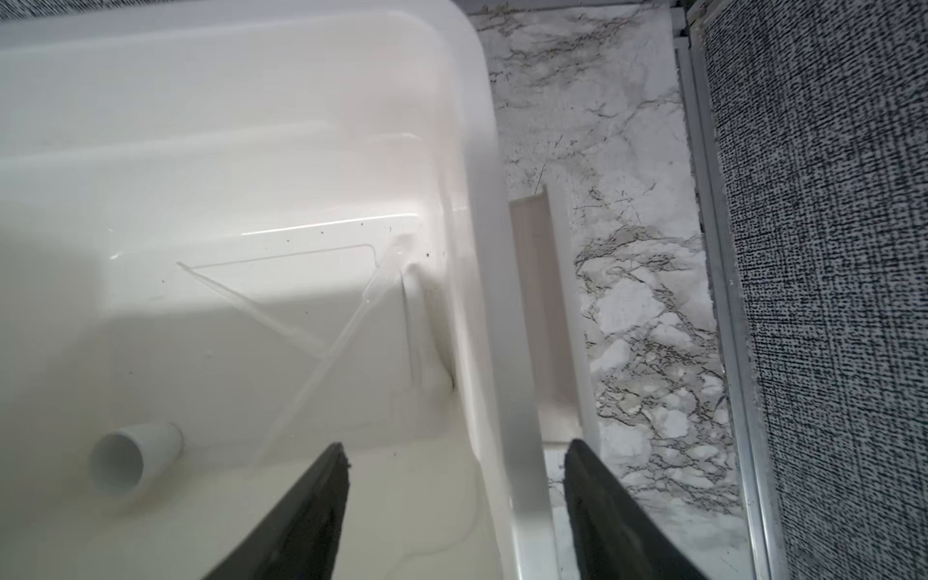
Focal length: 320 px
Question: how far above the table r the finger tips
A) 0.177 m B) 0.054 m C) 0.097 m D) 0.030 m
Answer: A

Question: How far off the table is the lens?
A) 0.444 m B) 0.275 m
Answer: B

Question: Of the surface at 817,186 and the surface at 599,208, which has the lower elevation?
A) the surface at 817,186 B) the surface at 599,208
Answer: B

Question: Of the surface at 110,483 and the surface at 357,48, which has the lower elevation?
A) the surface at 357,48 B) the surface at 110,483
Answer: B

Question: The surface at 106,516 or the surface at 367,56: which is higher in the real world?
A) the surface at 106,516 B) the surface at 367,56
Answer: B

